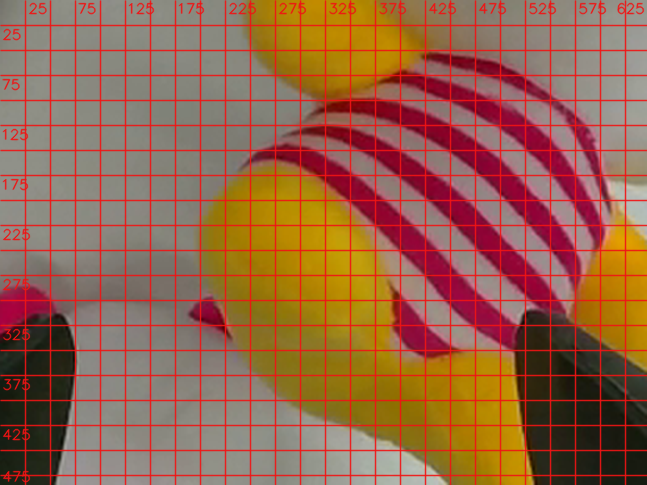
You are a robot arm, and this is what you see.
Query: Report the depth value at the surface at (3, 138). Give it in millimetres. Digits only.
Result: 396
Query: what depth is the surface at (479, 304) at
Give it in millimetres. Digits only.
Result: 209
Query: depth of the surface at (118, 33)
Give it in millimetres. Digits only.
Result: 404
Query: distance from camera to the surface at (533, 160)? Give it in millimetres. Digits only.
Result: 214
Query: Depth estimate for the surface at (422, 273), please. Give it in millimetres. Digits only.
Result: 206
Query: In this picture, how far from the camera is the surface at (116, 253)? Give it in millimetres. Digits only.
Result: 392
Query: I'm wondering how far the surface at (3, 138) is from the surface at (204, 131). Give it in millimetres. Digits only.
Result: 84
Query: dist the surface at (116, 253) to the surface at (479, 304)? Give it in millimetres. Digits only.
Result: 218
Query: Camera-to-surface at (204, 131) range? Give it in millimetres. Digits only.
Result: 401
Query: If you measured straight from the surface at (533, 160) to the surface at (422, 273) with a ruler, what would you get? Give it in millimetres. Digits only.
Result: 36
